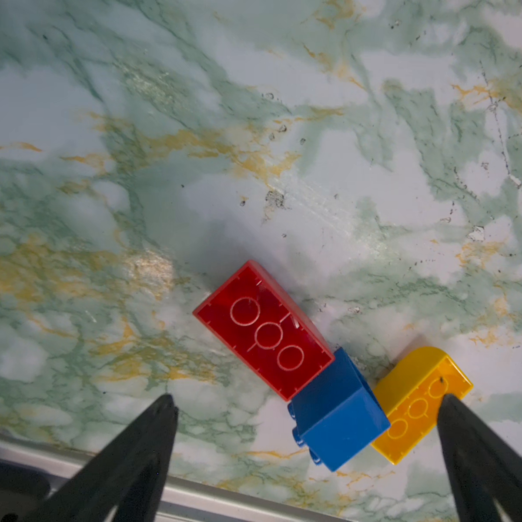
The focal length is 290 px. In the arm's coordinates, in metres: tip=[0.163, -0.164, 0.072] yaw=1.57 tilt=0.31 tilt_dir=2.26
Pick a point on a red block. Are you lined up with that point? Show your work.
Red block: pixel (250, 312)
Going straight down, the gripper lands at: (278, 332)
Offset right in the picture ≈ -0.012 m
Offset up in the picture ≈ 0.011 m
Picture right, in the arm's axes = (cos(yaw), sin(yaw)) = (cos(1.57), sin(1.57)) = (0.001, 1.000)
Picture up, in the arm's axes = (-sin(yaw), cos(yaw)) = (-1.000, 0.001)
Move = offset right × picture right + offset up × picture up = -0.012 × (0.001, 1.000) + 0.011 × (-1.000, 0.001) = (-0.011, -0.012) m
Target = tip + move = (0.163, -0.164) + (-0.011, -0.012) = (0.152, -0.176) m
Distance to move = √((-0.011)² + (-0.012)²) = 0.016 m
Lined up (within 0.02 m)? 0.016 < 0.02, so yes
